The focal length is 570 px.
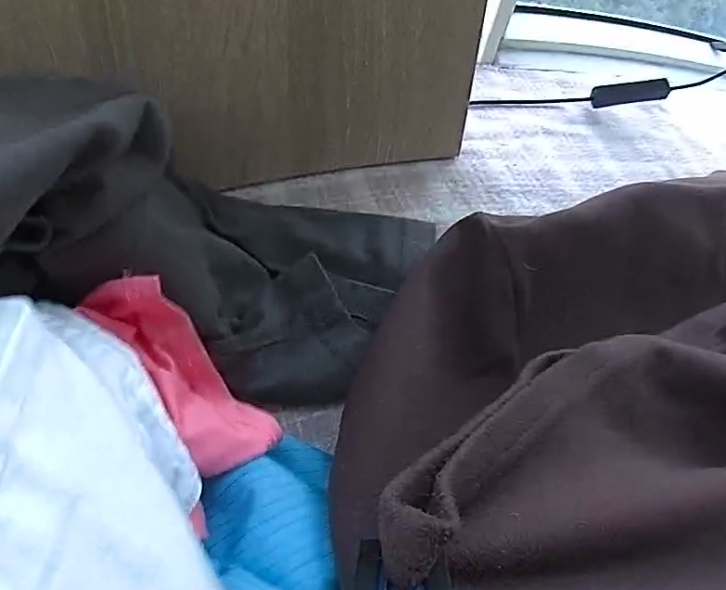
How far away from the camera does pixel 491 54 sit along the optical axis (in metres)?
0.471

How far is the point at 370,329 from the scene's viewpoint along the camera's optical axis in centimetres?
29.2

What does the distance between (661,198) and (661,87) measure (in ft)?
0.799

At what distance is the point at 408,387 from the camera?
23.3 cm

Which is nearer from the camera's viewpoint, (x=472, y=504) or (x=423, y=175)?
(x=472, y=504)

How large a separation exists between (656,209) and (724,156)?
0.274 meters

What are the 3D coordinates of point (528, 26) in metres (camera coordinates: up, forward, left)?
(0.269, 0.502, -0.154)

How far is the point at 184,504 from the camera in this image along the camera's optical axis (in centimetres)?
17.9

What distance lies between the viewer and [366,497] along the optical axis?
0.658 feet

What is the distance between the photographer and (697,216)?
28.3 centimetres

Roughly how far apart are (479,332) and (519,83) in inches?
11.79

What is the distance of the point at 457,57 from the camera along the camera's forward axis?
34.7 cm

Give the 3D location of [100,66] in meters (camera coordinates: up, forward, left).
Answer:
(0.136, 0.284, 0.148)

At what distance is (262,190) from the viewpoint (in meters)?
0.356

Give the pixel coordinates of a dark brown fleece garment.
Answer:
(672, 409)

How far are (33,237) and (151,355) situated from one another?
0.239 ft

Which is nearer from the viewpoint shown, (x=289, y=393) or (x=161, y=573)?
(x=161, y=573)

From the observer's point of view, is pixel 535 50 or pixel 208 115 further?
pixel 535 50
